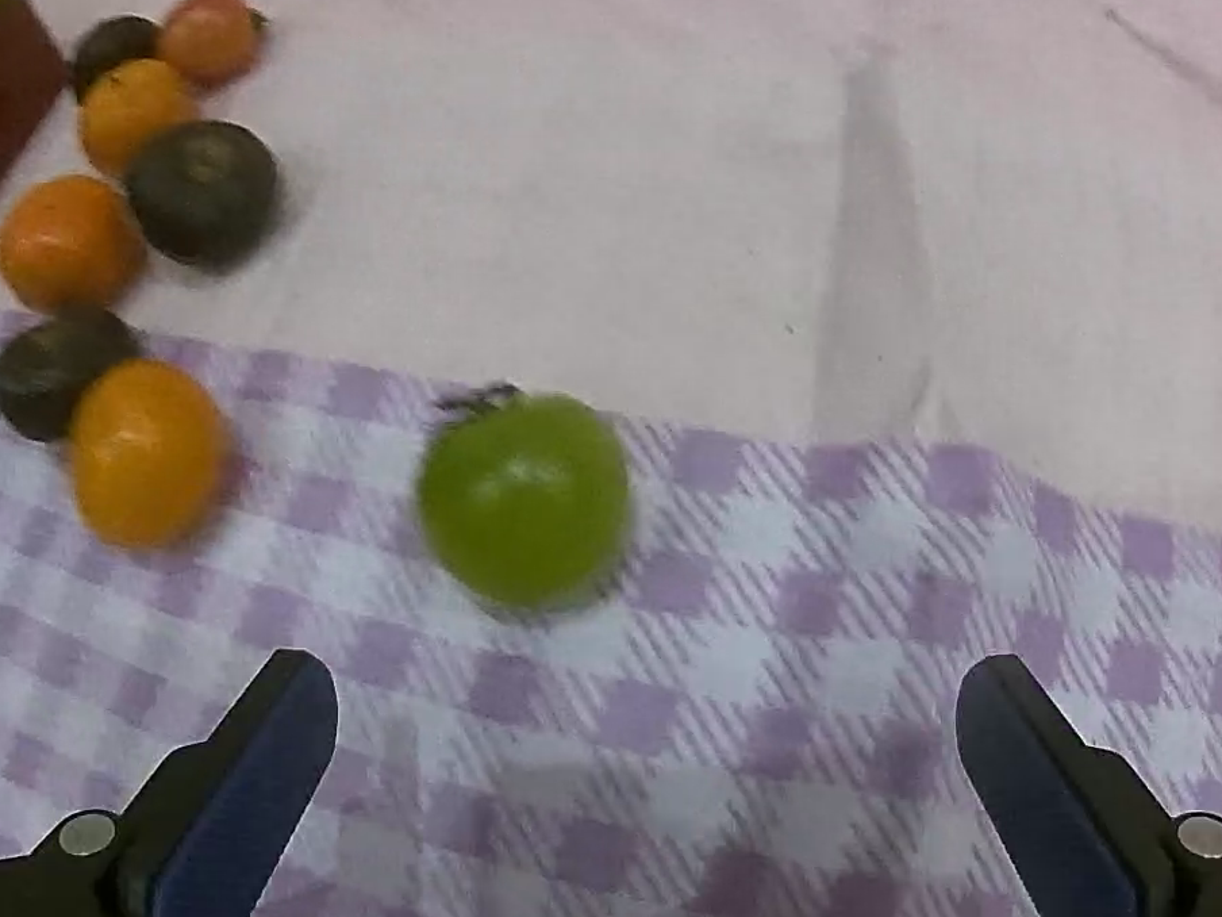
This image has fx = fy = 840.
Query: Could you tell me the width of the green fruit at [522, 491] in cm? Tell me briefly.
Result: Edge to edge, the green fruit at [522, 491] spans 3.5 cm.
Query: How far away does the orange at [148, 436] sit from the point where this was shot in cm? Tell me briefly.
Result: In this image, the depth of the orange at [148, 436] is roughly 14.1 cm.
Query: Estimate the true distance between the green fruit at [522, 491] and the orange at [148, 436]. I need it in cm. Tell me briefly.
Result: Straight-line distance, the green fruit at [522, 491] to the orange at [148, 436]: 7.9 cm.
